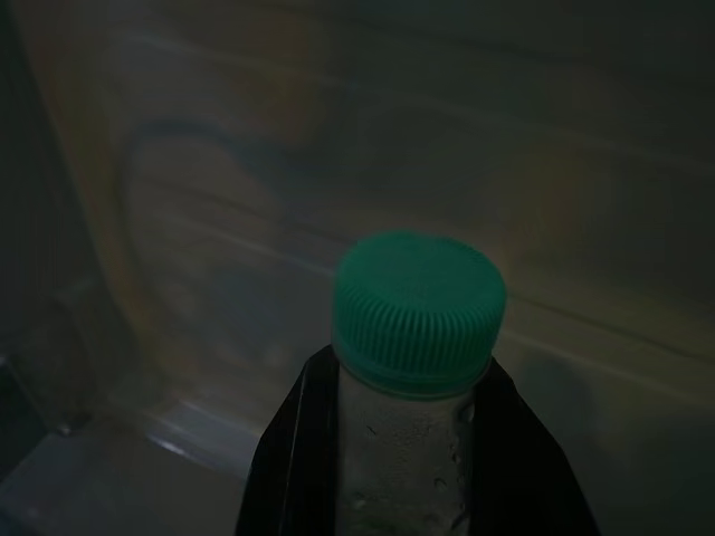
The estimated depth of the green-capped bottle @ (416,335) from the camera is sixty-eight millimetres.
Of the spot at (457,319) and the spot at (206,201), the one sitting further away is the spot at (206,201).
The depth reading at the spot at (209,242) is two hundred thirty-two millimetres.
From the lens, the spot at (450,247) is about seventy-six millimetres away.
